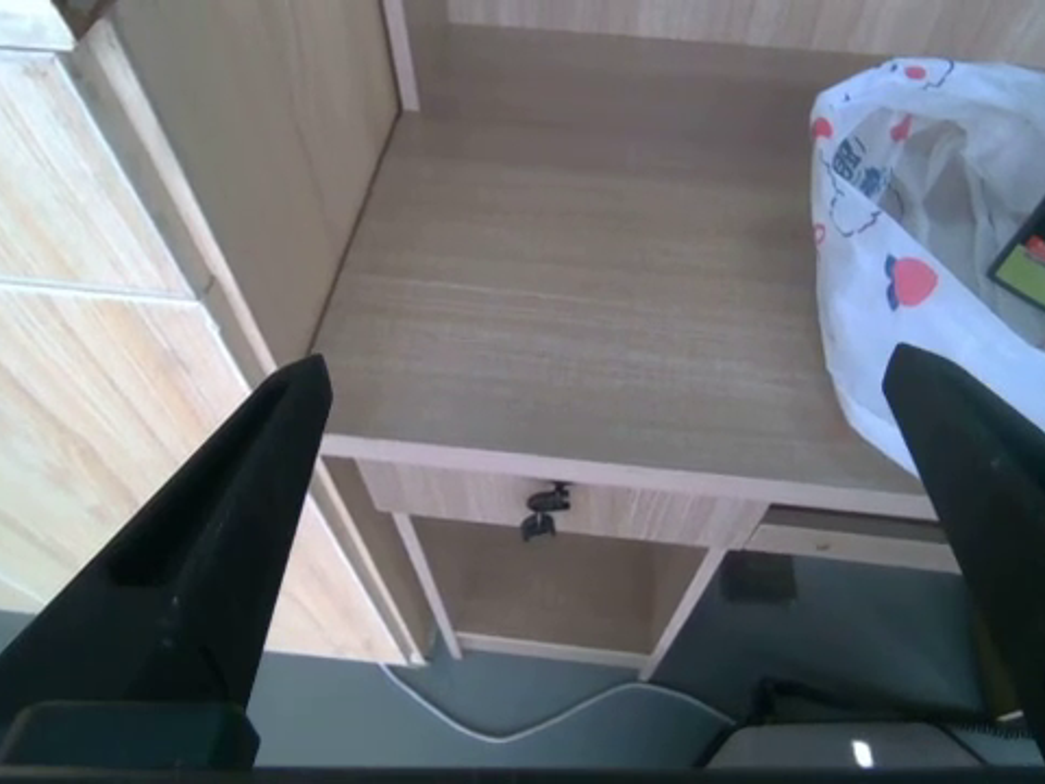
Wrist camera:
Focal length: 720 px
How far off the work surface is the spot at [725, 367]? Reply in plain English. The spot at [725, 367] is 0.0 cm above the work surface.
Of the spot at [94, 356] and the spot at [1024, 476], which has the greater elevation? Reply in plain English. Of the spot at [94, 356] and the spot at [1024, 476], the spot at [1024, 476] is higher.
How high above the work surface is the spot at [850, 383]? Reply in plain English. Relative to the work surface, the height of the spot at [850, 383] is 4.1 cm.
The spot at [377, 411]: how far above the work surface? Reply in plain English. Measured up from the work surface, the spot at [377, 411] is at 0.0 cm.
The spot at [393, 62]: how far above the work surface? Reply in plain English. Measured up from the work surface, the spot at [393, 62] is at 4.2 cm.
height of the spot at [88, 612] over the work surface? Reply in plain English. Relative to the work surface, the height of the spot at [88, 612] is 30.7 cm.
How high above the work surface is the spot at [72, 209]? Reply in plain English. Measured up from the work surface, the spot at [72, 209] is at 16.4 cm.
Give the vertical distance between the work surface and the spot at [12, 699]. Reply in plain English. Relative to the work surface, the height of the spot at [12, 699] is 31.1 cm.
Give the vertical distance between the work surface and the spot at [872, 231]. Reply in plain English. Measured up from the work surface, the spot at [872, 231] is at 10.5 cm.
